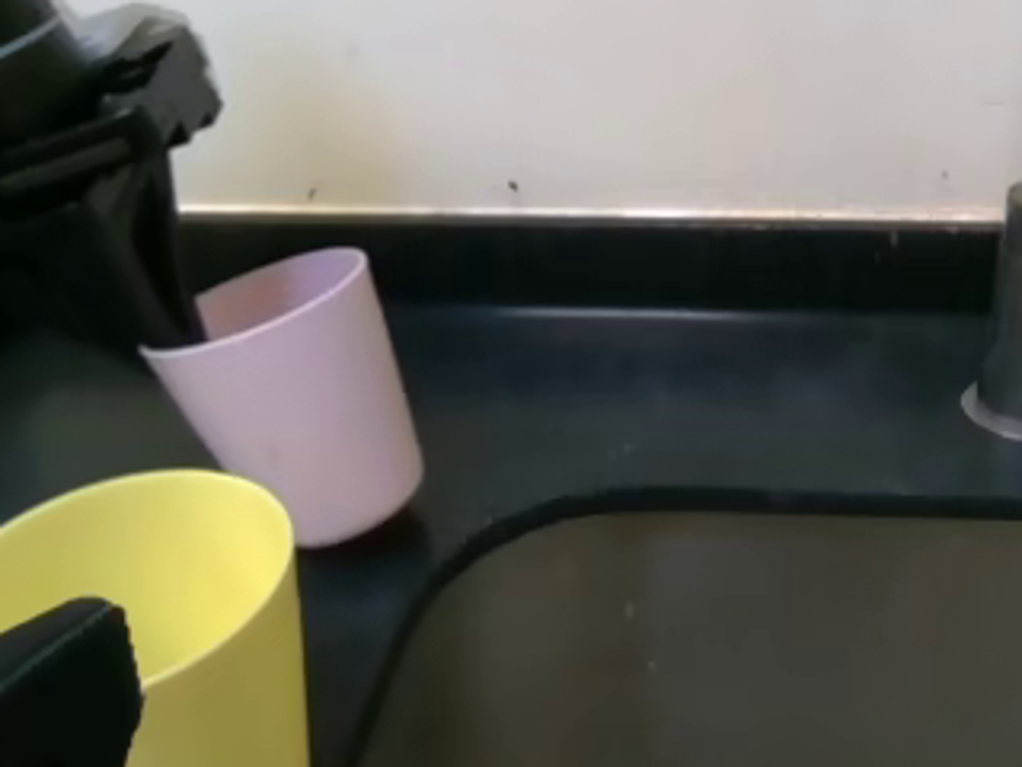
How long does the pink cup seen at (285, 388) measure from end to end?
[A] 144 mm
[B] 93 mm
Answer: B
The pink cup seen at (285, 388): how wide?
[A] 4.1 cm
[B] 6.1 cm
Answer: B
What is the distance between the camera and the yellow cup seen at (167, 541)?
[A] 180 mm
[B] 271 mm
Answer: B
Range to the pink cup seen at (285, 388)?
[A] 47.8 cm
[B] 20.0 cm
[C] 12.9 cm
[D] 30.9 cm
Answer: D
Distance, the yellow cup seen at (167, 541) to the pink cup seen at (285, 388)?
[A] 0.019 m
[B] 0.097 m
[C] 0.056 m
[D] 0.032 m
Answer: C
